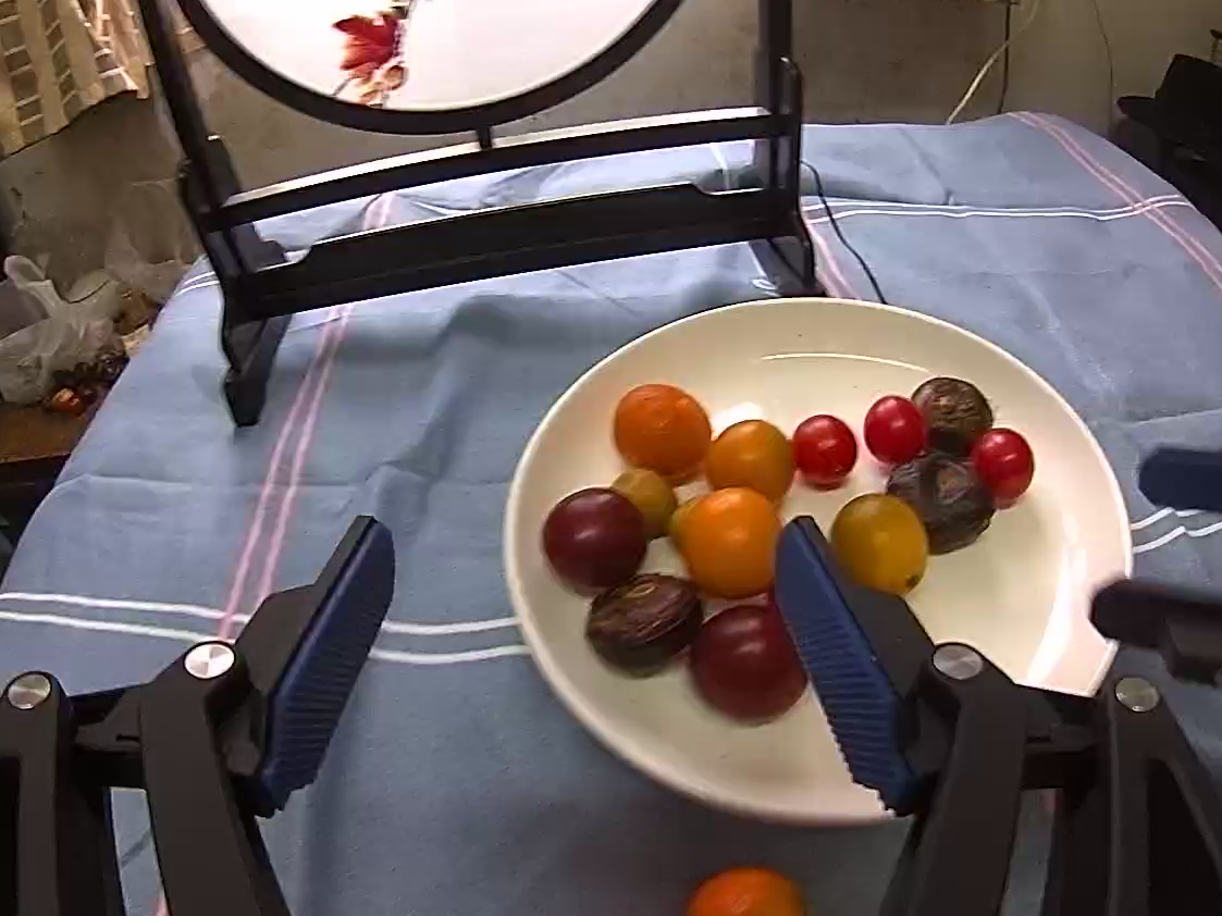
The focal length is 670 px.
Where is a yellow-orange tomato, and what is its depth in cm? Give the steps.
Position in the image: (661, 426)
Opposite edges: (646, 468), (677, 387)
Size in pixels = sqrt((677 - 646)^2 + (468 - 387)^2) = 87 px
Actual size ≈ 3.7 cm
Depth = focal length * actual size / size in pixels = 670 * 3.7 / 87 = 28.5 cm
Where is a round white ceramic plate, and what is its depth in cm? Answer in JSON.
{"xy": [1012, 594], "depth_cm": 21.4}
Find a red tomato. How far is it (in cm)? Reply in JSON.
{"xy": [824, 447], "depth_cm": 26.4}
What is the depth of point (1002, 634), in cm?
20.3
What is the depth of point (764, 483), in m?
0.254
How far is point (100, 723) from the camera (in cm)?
6.2
